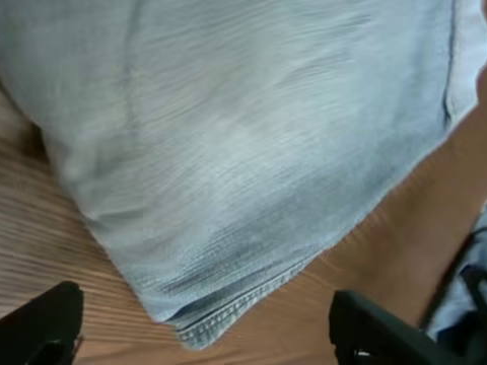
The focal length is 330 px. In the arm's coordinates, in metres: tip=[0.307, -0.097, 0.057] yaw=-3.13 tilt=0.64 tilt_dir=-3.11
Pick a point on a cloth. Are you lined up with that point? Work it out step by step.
Cloth: pixel (238, 116)
Spot straight below the gripper: (119, 209)
Gap right in the picture ≈ 0.066 m
Gap up in the picture ≈ 0.031 m
Picture right, in the arm's axes = (cos(yaw), sin(yaw)) = (cos(-3.13), sin(-3.13)) = (-1.000, -0.012)
Picture up, in the arm's axes = (-sin(yaw), cos(yaw)) = (0.012, -1.000)
Move = gap right × picture right + gap up × picture up = 0.066 × (-1.000, -0.012) + 0.031 × (0.012, -1.000) = (-0.066, -0.032) m
Target = tip + move = (0.307, -0.097) + (-0.066, -0.032) = (0.241, -0.129) m
Distance to move = √((-0.066)² + (-0.032)²) = 0.073 m
Lined up (within 0.02 m)? 0.073 ≥ 0.02, so no
